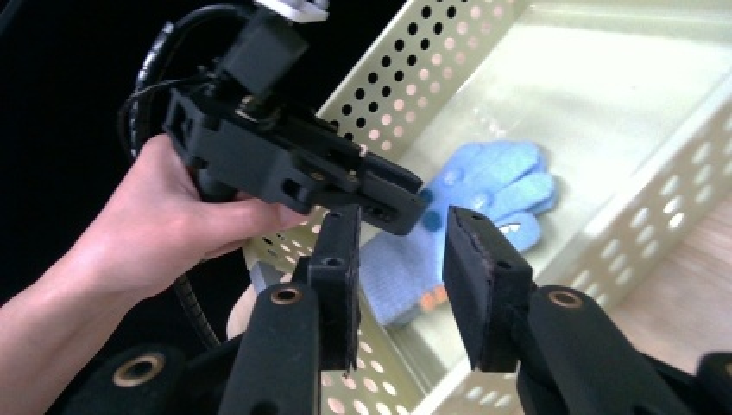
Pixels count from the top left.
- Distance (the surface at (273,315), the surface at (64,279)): 7.1 in.
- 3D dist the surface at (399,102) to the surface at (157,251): 7.9 in.
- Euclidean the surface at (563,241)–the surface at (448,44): 6.9 in.
